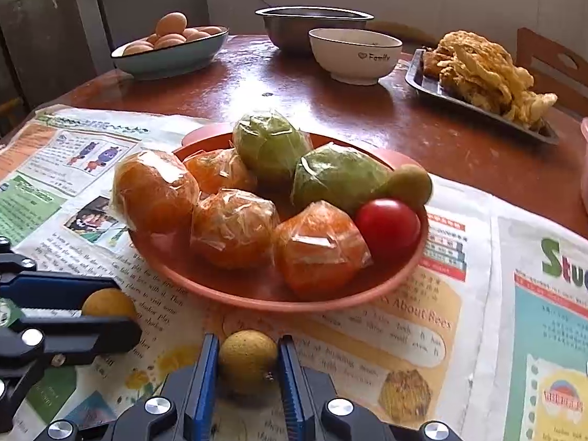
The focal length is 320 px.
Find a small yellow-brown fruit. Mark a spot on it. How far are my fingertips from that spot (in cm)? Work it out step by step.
Where the fingertips would meet: pixel (250, 355), depth: about 12.9 cm
Small yellow-brown fruit: pixel (246, 354), depth: about 11.0 cm
Forward = object depth - fingertip depth = 11.0 - 12.9 = -1.9 cm
Right of the fingertips: about -0.1 cm
Down from the fingertips: about -0.6 cm
Distance = sqrt(forward^2 + right^2 + down^2) = sqrt((-1.9)^2 + (-0.1)^2 + (-0.6)^2) = 2.0 cm
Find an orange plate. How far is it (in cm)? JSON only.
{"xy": [261, 287], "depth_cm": 15.0}
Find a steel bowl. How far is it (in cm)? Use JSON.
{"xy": [287, 24], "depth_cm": 36.3}
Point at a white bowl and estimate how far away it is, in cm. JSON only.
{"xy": [354, 55], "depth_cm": 27.8}
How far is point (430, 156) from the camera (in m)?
0.222
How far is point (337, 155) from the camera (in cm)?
15.0
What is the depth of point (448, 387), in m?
0.112
